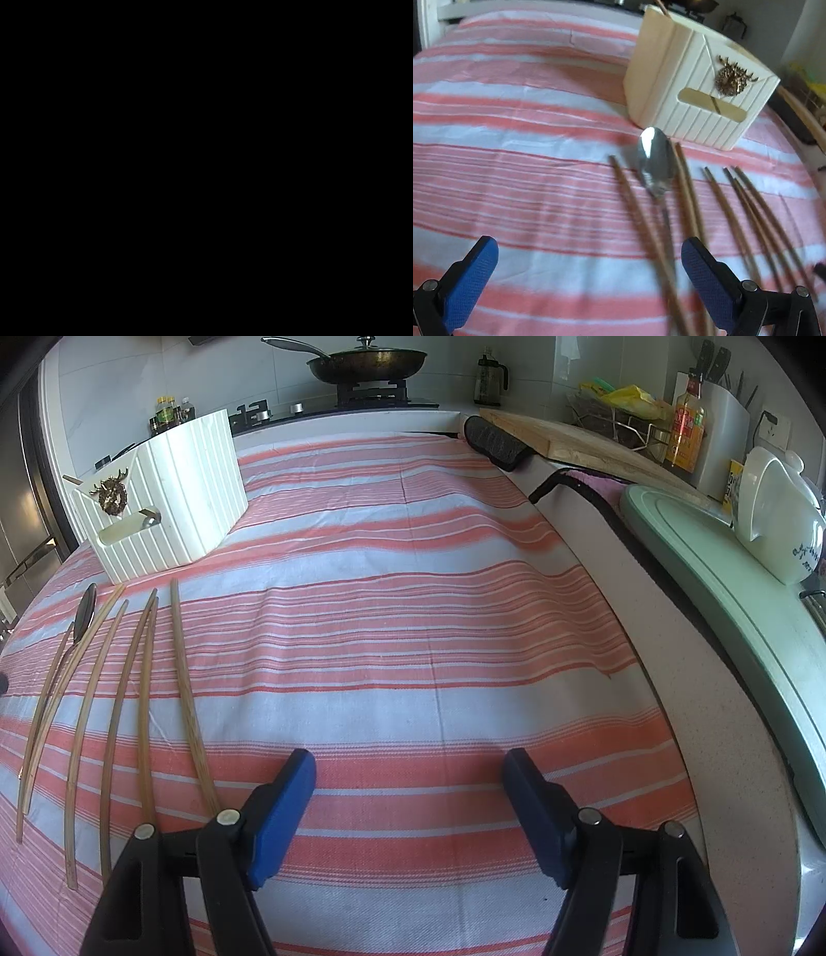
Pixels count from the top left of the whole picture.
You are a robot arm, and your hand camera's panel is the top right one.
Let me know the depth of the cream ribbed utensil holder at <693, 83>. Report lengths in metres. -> 0.195 m.
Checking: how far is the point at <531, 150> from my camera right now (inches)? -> 7.0 in.
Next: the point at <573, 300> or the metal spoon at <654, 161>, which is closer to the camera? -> The point at <573, 300>.
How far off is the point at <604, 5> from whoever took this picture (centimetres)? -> 53.7 cm.
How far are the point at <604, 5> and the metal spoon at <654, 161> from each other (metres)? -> 0.602 m.
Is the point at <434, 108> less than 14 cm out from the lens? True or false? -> False.
